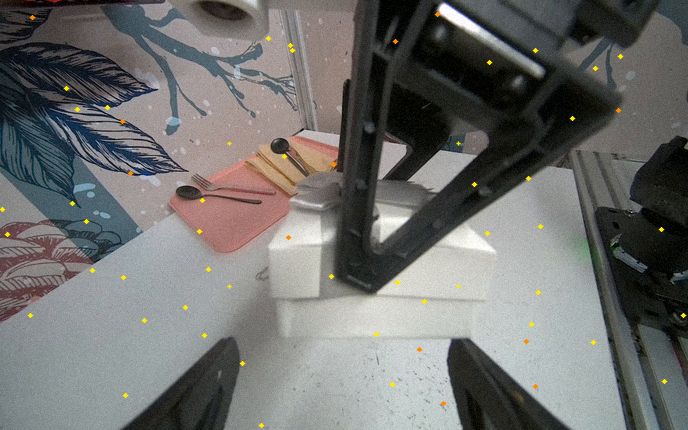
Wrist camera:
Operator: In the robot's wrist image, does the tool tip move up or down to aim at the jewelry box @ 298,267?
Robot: up
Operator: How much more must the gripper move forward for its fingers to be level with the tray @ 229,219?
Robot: roughly 35.5 cm
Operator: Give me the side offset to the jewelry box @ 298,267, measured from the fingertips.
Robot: 1.4 cm left
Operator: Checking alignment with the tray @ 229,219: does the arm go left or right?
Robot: left
